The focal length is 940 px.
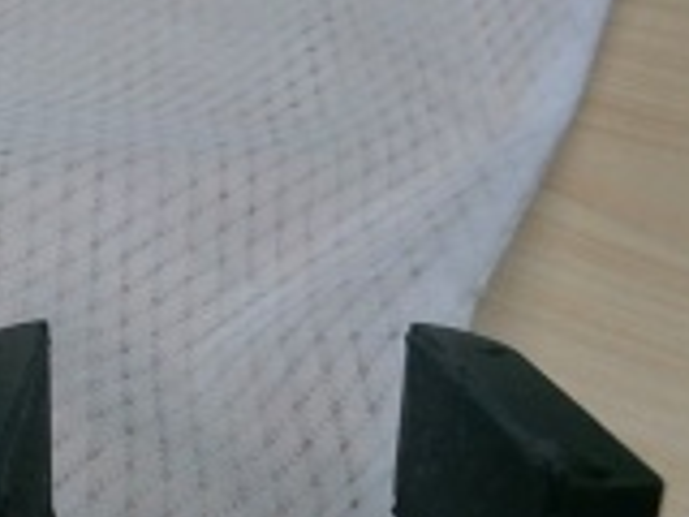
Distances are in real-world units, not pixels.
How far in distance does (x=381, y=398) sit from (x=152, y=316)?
46 millimetres

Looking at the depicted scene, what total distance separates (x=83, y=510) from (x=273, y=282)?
6.0 centimetres

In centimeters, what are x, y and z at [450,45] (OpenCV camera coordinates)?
(2.3, -5.0, 23.6)

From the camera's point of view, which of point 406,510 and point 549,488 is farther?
point 406,510

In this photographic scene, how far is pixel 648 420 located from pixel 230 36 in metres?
0.127

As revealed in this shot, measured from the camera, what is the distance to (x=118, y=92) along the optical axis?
0.217 metres

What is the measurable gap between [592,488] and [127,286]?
12.4 cm

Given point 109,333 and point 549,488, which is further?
point 109,333

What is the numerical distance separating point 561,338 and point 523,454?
0.365 ft

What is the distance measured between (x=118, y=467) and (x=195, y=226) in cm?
5.7

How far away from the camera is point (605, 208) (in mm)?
209

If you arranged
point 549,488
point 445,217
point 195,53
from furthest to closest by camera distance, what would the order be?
point 195,53, point 445,217, point 549,488

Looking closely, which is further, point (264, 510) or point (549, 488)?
point (264, 510)

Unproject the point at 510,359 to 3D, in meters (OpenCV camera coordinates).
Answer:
(0.016, 0.010, 0.097)

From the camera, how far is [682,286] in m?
0.199

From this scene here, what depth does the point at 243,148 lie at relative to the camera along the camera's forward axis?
0.682ft

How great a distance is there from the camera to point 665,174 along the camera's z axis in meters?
0.217

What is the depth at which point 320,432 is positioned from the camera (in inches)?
6.64

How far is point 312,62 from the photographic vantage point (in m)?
0.229

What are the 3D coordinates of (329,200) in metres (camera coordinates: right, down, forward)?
(-0.004, -0.012, 0.202)

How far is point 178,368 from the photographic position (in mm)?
173

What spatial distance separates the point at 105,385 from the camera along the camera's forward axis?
0.168 meters

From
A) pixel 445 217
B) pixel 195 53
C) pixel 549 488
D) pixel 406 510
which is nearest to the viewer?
pixel 549 488
